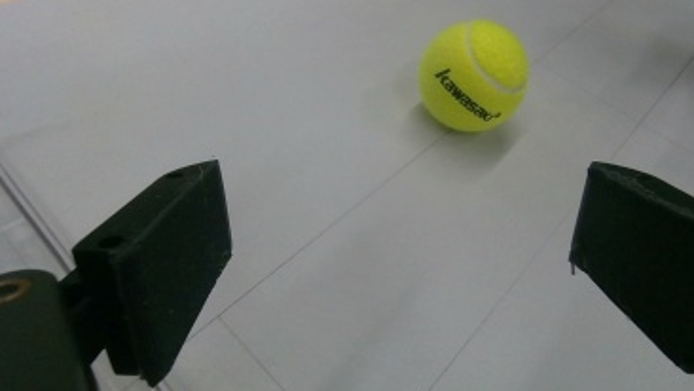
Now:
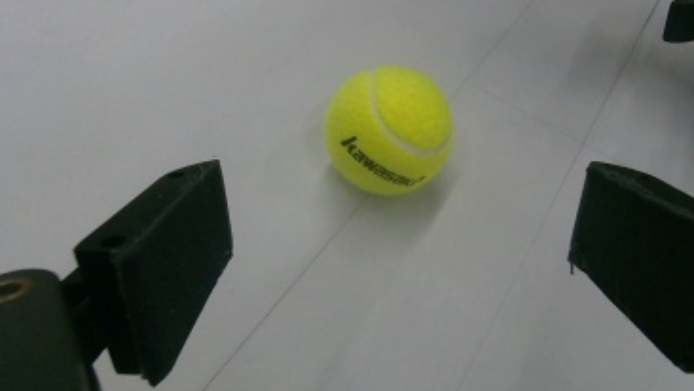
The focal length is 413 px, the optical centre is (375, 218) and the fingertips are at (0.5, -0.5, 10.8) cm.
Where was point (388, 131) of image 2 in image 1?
[477, 66]
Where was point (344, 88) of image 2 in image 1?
[441, 34]
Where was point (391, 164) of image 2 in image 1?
[476, 94]
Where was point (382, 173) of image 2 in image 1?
[466, 103]
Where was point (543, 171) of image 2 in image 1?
[600, 139]
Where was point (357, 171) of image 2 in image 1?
[445, 101]
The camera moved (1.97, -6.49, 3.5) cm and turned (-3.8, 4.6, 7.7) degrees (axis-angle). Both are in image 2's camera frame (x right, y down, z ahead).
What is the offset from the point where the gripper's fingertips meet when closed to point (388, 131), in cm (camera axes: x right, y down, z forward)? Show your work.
Match in image 1: (477, 66)
Lens distortion: small
Corrected for the turn = (477, 66) rotated by (3.8, -4.6, -7.7) degrees = (422, 26)
Disparity in y = 26 - 131 = -105 px
Pixels from centre = 26 - 218 = -192 px
Depth = (focal length × move down - pixels from centre × move ahead) / disparity = (413 × (-6.49) - (-192) × 3.5) / (-105) = (-2680.37 - (-672)) / (-105) = -2008.37 / (-105) = 19.1 cm
Right of the camera = (x - centre x) × depth / focal length = (388 - 375) × 19.1 / 413 = 0.6 cm
Down from the camera = (y - centre y) × depth / focal length = (131 - 218) × 19.1 / 413 = -4.0 cm
From the fingertips = (right, down, depth) - fingertips = (0.6, -4.0, 19.1) - (0.5, -0.5, 10.8) = (0.1, -3.5, 8.3) cm
Between the fingers? no
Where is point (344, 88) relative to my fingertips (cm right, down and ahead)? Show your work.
Match in image 1: (441, 34)
Lens distortion: small
Corrected for the turn = (441, 34) rotated by (3.8, -4.6, -7.7) degrees = (381, -4)
Disparity in y = -4 - 88 = -92 px
Pixels from centre = -4 - 218 = -222 px
Depth = (focal length × move down - pixels from centre × move ahead) / disparity = (413 × (-6.49) - (-222) × 3.5) / (-92) = (-2680.37 - (-777)) / (-92) = -1903.37 / (-92) = 20.7 cm
Right of the camera = (x - centre x) × depth / focal length = (344 - 375) × 20.7 / 413 = -1.6 cm
Down from the camera = (y - centre y) × depth / focal length = (88 - 218) × 20.7 / 413 = -6.5 cm
From the fingertips = (right, down, depth) - fingertips = (-1.6, -6.5, 20.7) - (0.5, -0.5, 10.8) = (-2.1, -6.0, 9.9) cm
Between the fingers? no
